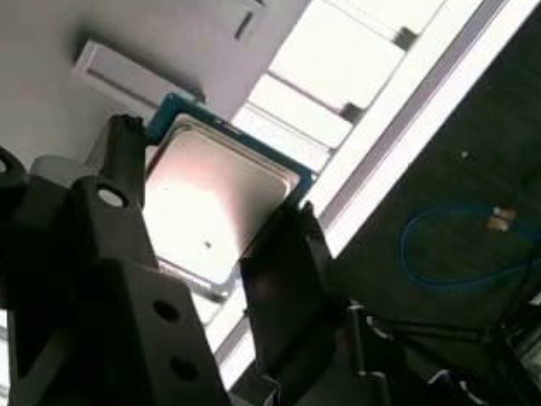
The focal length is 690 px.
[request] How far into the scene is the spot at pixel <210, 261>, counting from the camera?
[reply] about 0.155 m
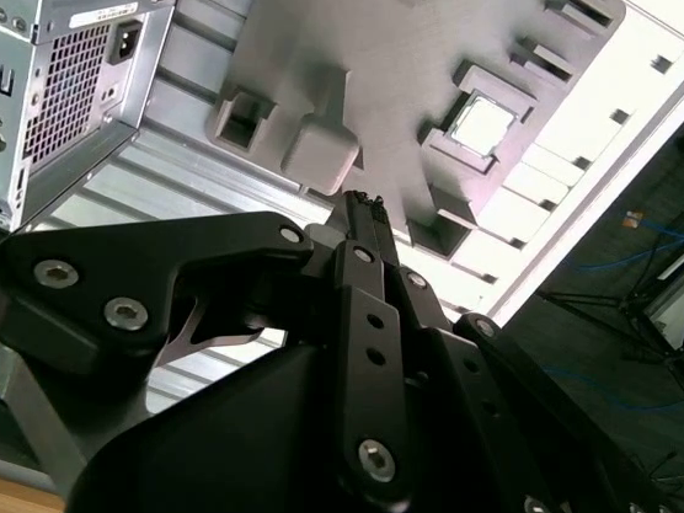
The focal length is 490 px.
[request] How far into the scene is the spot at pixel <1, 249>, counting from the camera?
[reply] about 0.072 m
